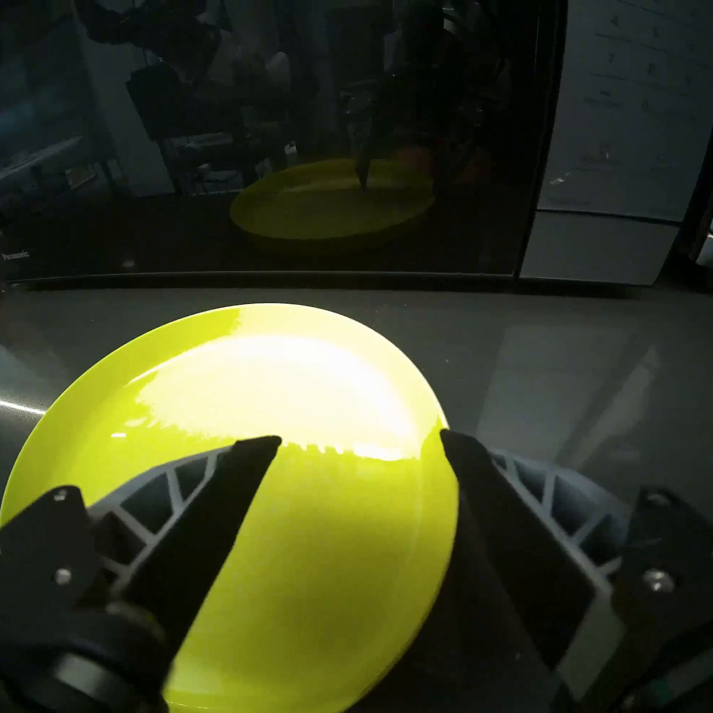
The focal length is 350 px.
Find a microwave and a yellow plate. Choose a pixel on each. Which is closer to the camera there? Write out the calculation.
Microwave: pixel (496, 139), depth ≈ 15.0 cm
Yellow plate: pixel (311, 201), depth ≈ 18.4 cm
Depths: 15.0 < 18.4
Answer: microwave
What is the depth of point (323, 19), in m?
0.12
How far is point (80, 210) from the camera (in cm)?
20.2
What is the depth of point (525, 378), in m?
0.17
